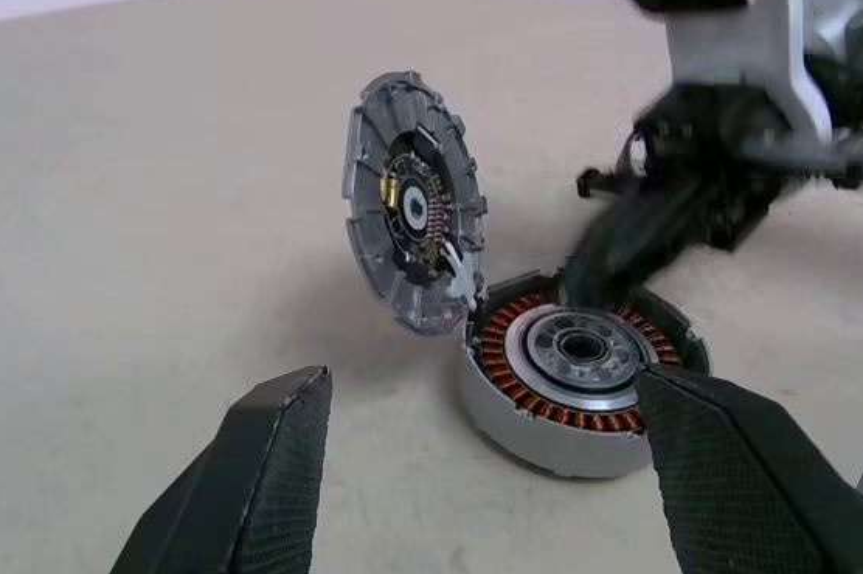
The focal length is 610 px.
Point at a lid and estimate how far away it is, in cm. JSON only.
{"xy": [410, 180], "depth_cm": 18.0}
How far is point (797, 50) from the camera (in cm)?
19.0
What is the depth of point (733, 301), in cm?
25.3
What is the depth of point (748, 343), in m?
0.23
